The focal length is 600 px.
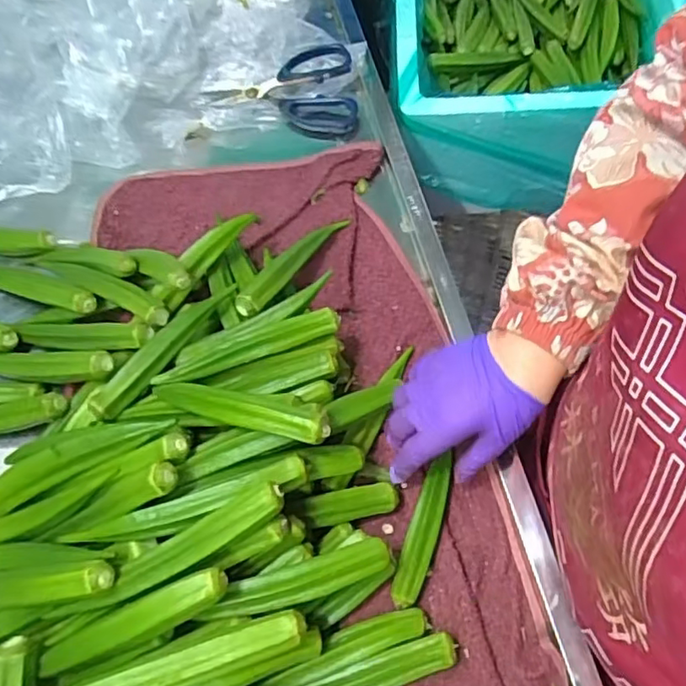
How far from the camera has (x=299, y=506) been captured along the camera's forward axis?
41.8 cm

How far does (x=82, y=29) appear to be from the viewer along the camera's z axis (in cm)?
60.5

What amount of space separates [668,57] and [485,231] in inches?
25.80

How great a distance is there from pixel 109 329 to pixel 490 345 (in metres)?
0.297

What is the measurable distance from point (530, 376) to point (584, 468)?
0.091 meters

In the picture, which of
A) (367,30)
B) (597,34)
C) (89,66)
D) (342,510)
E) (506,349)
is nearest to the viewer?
(506,349)

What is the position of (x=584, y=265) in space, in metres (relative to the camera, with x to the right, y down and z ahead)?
(0.149, -0.048, 0.349)

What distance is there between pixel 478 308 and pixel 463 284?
0.071 meters

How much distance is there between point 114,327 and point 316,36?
381mm

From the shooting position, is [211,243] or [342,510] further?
[211,243]

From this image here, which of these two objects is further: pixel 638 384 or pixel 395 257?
pixel 395 257

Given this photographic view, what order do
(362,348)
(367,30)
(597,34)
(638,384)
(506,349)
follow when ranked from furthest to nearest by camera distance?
(367,30)
(597,34)
(362,348)
(506,349)
(638,384)

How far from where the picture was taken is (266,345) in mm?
455

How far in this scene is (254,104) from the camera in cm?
63.5

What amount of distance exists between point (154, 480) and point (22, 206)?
0.369 m

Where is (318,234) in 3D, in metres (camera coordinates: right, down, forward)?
(-0.018, -0.096, 0.542)

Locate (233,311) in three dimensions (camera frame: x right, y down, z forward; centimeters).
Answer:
(-8.3, -2.5, 49.7)

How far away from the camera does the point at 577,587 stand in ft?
1.073

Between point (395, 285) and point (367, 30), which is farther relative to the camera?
point (367, 30)

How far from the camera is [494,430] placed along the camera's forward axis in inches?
15.04

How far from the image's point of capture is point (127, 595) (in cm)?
37.6

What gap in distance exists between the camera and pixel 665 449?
20.3 cm

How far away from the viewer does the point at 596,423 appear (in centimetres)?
27.0
